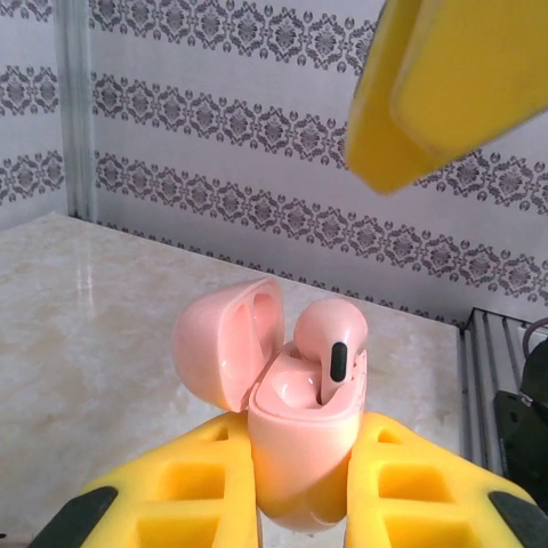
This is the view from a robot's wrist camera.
compared to the earbud at (330, 333), the pink charging case at (233, 362) is more to the left in this shot.
To place the lid at (228, 333) at the earbud at (330, 333), the robot would have to move it horizontally to the right in the image.
